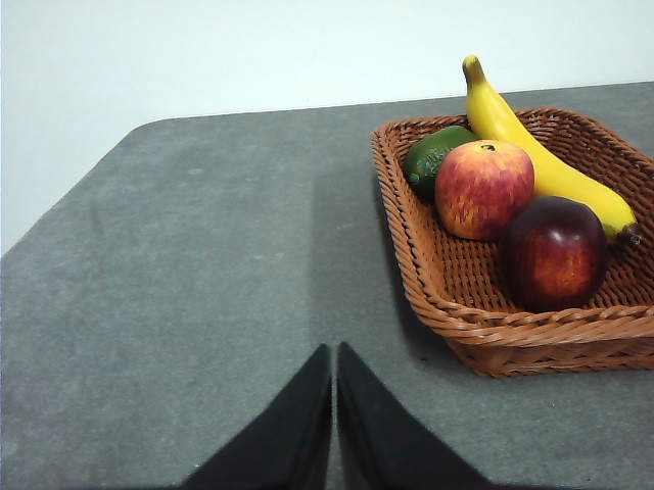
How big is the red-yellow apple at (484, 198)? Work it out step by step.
Physical size ≈ 7.2 cm
Edge pixels: (484, 140), (484, 239)
Size in the image = 239 - 140 = 99 px
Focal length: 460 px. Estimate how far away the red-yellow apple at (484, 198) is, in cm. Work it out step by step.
Depth = focal length · physical size / size in the image = 460 · 7.2 / 99 = 33.5 cm
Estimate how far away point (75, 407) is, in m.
0.26
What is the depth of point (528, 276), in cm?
27.2
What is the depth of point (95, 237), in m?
0.41
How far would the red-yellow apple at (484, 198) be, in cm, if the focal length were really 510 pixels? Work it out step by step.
Depth = focal length · physical size / size in the image = 510 · 7.2 / 99 = 37.1 cm
